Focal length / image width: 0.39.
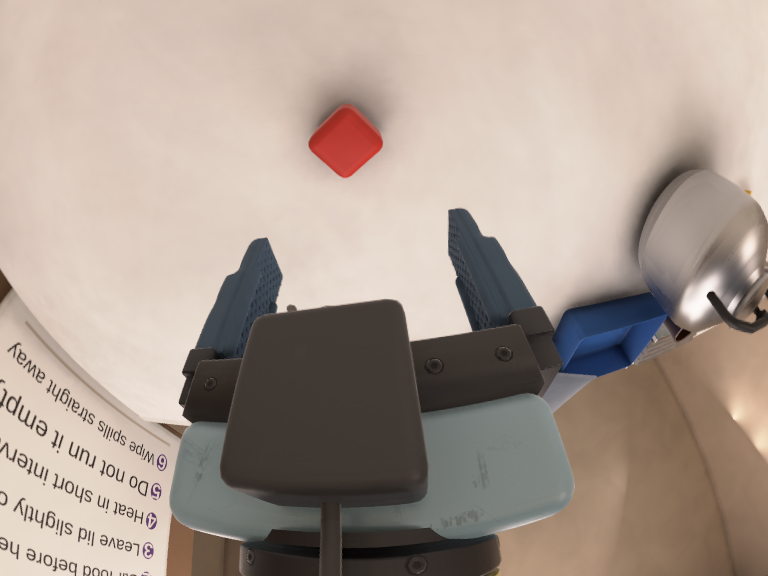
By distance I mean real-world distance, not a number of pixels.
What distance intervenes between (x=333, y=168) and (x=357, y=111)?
0.048 m

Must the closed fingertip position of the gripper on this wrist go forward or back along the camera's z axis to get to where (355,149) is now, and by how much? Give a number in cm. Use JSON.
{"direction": "forward", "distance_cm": 4.1}

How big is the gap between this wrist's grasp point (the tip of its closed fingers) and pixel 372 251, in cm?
15.1

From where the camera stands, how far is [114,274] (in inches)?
11.41

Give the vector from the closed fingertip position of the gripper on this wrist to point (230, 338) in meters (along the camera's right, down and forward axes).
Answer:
(-0.043, 0.042, -0.058)

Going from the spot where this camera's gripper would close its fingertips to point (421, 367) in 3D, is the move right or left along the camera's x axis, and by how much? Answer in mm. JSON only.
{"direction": "right", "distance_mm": 22}

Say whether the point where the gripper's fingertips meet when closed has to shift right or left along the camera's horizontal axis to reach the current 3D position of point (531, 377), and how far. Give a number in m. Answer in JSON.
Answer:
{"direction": "right", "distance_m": 0.048}

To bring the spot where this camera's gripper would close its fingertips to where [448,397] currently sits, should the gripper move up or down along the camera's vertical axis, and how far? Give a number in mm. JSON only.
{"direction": "down", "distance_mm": 48}

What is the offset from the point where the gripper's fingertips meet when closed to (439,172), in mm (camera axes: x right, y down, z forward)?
(63, -81, 97)

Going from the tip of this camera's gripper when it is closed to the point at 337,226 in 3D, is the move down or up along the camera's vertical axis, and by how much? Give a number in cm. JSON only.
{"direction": "up", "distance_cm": 3.6}

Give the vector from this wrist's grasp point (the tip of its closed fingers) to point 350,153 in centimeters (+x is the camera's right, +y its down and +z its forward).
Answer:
(-1.1, -7.3, 4.2)

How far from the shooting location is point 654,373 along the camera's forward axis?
6.192 ft

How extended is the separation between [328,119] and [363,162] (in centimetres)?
4.2

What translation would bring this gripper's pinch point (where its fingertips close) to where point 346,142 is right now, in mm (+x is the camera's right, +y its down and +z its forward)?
(-13, -79, 37)

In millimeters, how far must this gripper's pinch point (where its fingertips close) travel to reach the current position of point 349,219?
132

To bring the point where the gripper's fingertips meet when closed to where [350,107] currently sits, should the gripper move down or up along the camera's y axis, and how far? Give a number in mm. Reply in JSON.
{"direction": "up", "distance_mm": 106}

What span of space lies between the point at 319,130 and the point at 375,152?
0.144ft

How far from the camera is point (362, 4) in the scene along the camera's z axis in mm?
150

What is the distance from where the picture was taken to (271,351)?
0.050m

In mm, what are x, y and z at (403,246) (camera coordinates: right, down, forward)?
(20, -43, 305)
